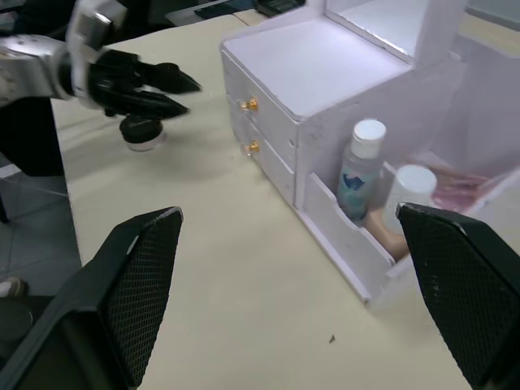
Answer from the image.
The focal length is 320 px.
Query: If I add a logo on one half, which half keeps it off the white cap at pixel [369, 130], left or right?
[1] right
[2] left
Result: [2] left
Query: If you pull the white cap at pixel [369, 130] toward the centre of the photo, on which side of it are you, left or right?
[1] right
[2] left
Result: [2] left
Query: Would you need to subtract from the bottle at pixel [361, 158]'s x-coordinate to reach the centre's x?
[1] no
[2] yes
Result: [2] yes
